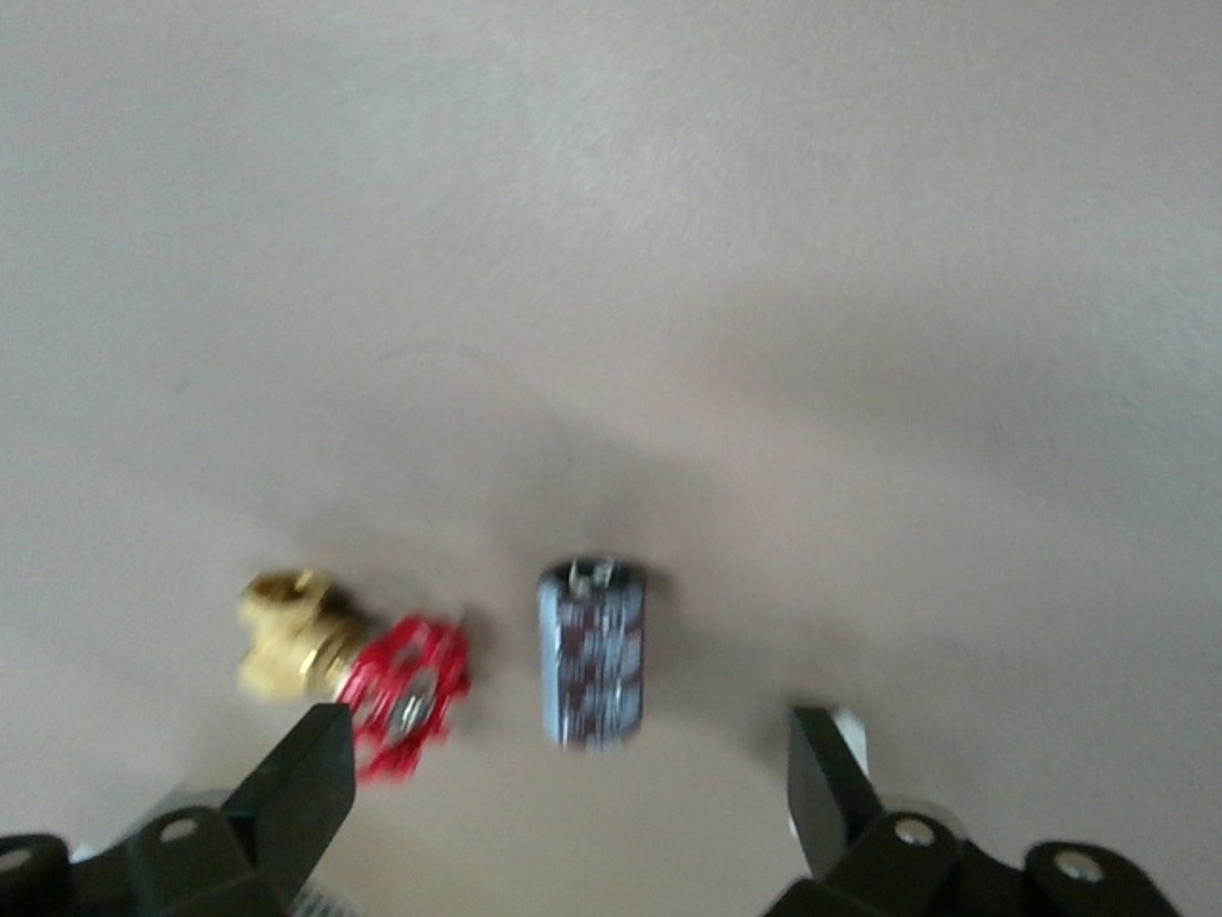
- how wide would u say the capacitor is
Measure in centimetres.
- 3.0 centimeters
- What distance separates the red-handled brass valve from the camera, in centimetres?
- 19.8 centimeters
- Need to know how long the capacitor is before moving on. Measure in centimetres.
- 5.3 centimeters
- Report the depth value at the capacitor. Measure in centimetres.
- 20.0 centimeters
